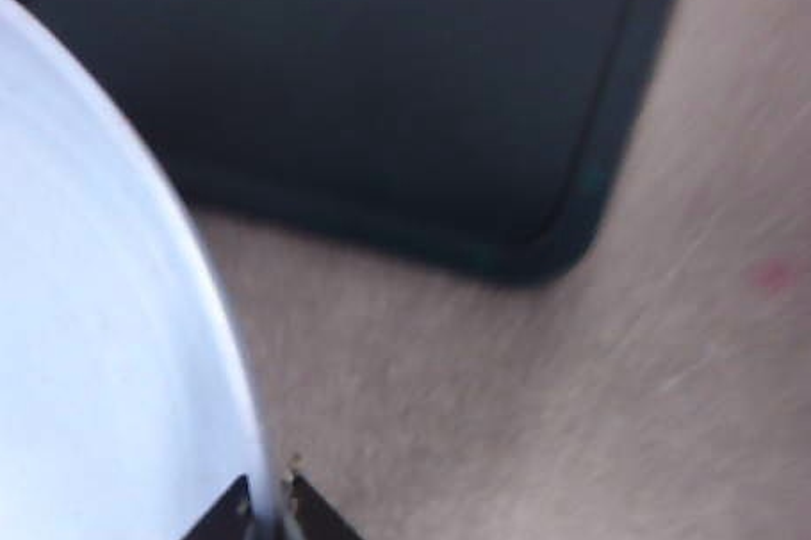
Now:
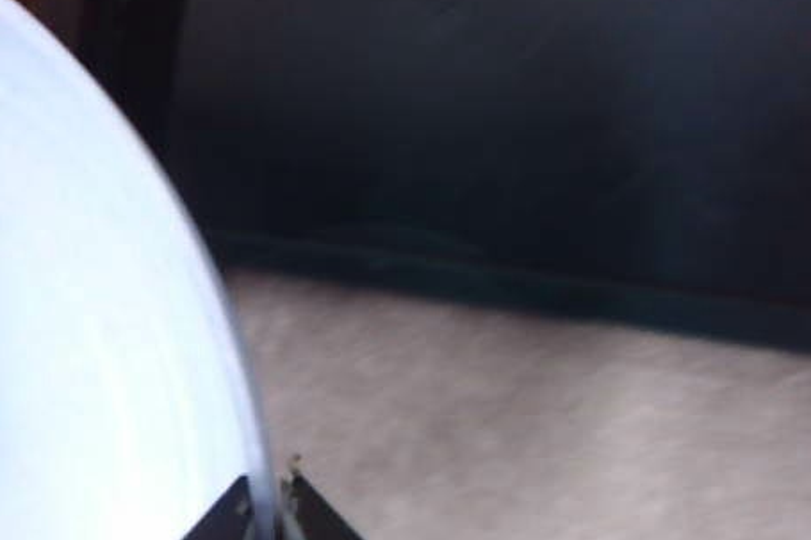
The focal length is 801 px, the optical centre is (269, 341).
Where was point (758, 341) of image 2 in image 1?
[441, 269]
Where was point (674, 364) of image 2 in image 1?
[387, 282]
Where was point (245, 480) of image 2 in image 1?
on the gripper
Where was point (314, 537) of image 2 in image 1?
on the gripper
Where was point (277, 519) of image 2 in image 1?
on the gripper
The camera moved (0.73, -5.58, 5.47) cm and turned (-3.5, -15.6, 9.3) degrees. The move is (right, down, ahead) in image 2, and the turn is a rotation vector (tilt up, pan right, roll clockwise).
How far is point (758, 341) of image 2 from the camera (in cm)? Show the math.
In image 1: (441, 269)
Lens distortion: small
Corrected for the turn = (441, 269) rotated by (3.5, 15.6, -9.3) degrees = (671, 160)
Disparity in y = 160 - 341 = -181 px
Pixels from centre = 160 - 341 = -181 px
Depth = (focal length × move down - pixels from centre × move ahead) / disparity = (801 × (-5.58) - (-181) × 5.47) / (-181) = (-4469.58 - (-990.07)) / (-181) = -3479.51 / (-181) = 19.2 cm
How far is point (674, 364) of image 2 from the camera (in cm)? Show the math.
In image 1: (387, 282)
Lens distortion: small
Corrected for the turn = (387, 282) rotated by (3.5, 15.6, -9.3) degrees = (609, 187)
Disparity in y = 187 - 364 = -177 px
Pixels from centre = 187 - 341 = -154 px
Depth = (focal length × move down - pixels from centre × move ahead) / disparity = (801 × (-5.58) - (-154) × 5.47) / (-177) = (-4469.58 - (-842.38)) / (-177) = -3627.2 / (-177) = 20.5 cm
